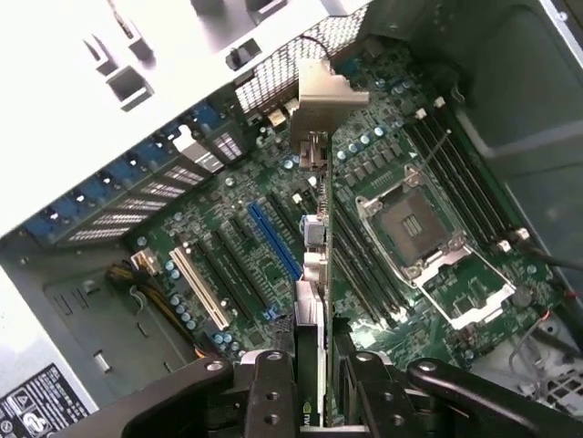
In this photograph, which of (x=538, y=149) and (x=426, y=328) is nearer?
(x=538, y=149)

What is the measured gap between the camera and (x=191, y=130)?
230 millimetres

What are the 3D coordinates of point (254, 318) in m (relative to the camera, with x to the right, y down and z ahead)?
(-0.034, 0.090, 0.339)

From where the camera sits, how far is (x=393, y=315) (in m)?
0.339

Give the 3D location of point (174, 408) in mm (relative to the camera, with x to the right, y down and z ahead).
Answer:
(-28, 44, 85)

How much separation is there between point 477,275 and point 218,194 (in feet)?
0.850

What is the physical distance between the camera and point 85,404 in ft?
0.646

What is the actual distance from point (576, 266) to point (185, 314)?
0.334 m

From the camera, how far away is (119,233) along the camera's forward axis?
31.8 cm

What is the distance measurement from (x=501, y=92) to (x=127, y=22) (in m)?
0.325

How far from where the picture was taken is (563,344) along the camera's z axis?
35.4 cm

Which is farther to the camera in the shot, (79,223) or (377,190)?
(377,190)

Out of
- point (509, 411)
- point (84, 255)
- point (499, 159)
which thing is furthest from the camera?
point (499, 159)

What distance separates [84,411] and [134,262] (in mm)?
139

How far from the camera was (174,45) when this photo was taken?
34.9cm

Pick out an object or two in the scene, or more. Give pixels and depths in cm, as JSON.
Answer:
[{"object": "gpu", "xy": [311, 302], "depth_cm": 14.5}, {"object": "CPU socket", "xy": [414, 224], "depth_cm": 34.0}, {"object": "motherboard", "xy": [228, 265], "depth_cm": 33.9}]

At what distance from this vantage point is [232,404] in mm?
96

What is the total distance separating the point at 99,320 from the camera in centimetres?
24.5
